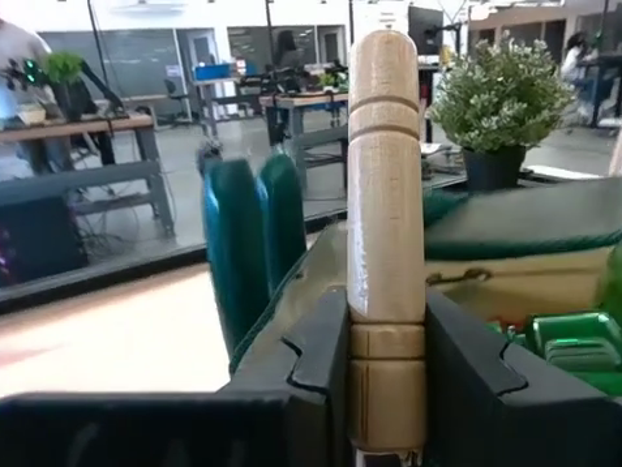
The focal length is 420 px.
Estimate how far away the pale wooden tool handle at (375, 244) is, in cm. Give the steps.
Real size ≈ 1.7 cm
Edge pixels: (348, 245), (422, 244)
Apparent size = √((422 − 348)² + (245 − 244)²) = 74 px
Distance = focal length × real size ÷ apparent size = 420 × 1.7 ÷ 74 = 9.6 cm
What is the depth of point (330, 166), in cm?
369.6
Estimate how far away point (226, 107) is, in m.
4.509
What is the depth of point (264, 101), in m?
3.667
